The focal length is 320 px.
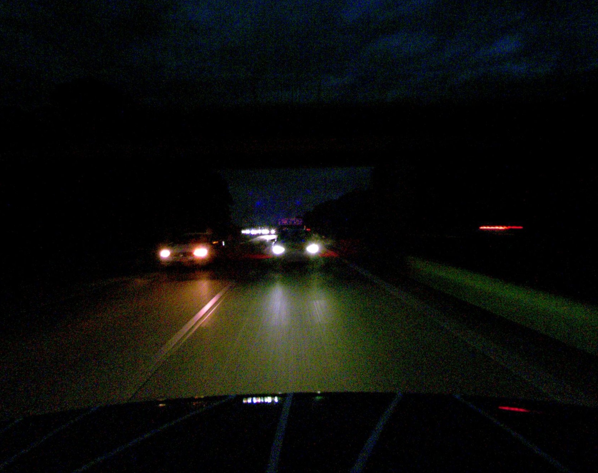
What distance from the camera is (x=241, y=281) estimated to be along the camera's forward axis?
10.2 metres

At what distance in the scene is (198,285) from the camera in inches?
380

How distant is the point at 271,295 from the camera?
7934mm

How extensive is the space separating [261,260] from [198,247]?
3.77m

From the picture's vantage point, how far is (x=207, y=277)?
36.2 ft

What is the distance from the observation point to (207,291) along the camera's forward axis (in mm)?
8579

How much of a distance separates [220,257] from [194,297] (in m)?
7.26

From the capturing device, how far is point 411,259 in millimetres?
9313

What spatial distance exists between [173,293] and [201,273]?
3.99 meters

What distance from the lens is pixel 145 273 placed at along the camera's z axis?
12.5 metres

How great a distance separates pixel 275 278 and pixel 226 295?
2726mm

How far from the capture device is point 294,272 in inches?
443

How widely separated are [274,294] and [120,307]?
3.51 metres

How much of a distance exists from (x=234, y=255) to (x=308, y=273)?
9533mm

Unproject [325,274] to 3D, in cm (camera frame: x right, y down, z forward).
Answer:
(88, 125, 1079)

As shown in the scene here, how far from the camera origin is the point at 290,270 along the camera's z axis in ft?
38.5

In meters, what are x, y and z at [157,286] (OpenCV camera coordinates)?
(-4.25, 1.50, 9.67)

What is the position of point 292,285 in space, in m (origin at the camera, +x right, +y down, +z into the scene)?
(-0.20, 1.38, 9.13)
